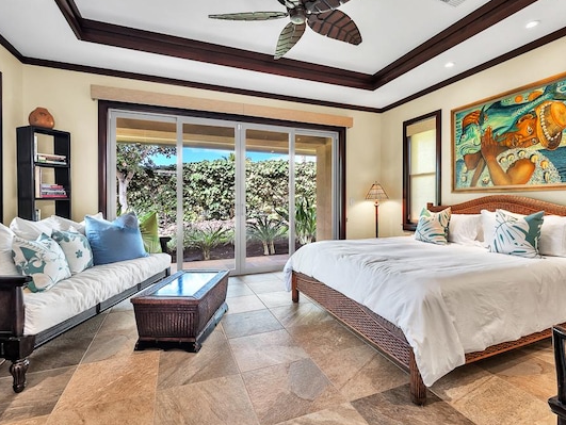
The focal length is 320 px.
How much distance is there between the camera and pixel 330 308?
267cm

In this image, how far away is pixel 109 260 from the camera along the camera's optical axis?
3181 millimetres

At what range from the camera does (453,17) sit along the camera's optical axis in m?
2.94

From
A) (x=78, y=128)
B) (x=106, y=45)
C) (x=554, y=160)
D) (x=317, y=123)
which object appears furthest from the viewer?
(x=317, y=123)

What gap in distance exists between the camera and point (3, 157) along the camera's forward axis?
336 centimetres

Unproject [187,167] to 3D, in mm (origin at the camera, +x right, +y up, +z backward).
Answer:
(-1316, 620, -4486)

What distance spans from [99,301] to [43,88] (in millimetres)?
2770

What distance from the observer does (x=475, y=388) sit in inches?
69.7

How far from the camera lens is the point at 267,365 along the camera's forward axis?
211 cm

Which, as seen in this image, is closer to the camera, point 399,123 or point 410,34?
point 410,34

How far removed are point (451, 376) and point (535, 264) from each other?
1.00m

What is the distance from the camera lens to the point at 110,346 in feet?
8.11

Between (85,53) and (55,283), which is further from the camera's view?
(85,53)

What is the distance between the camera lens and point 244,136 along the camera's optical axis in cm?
470

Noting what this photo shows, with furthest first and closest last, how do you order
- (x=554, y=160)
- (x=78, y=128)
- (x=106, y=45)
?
1. (x=78, y=128)
2. (x=106, y=45)
3. (x=554, y=160)

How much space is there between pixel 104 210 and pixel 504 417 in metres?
4.32

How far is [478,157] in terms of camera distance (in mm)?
3617

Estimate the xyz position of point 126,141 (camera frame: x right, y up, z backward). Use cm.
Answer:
(-202, 93, -426)

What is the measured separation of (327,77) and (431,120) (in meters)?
1.59

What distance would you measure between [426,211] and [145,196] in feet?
11.9

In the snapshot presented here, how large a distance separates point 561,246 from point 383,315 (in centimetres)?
174

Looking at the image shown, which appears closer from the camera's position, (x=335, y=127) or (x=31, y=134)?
(x=31, y=134)

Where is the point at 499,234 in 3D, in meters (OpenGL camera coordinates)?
(1.92, -0.20, -2.67)
